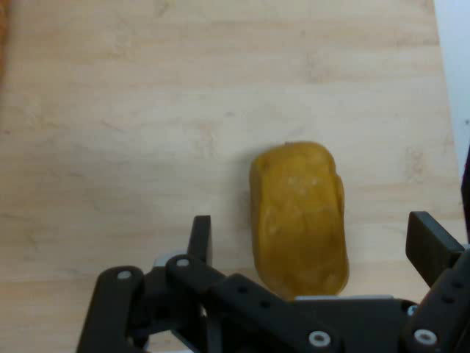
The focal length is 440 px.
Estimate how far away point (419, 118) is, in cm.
29.0
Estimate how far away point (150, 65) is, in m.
0.29
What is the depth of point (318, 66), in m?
0.29
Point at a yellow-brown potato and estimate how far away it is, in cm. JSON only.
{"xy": [297, 193], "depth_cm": 23.3}
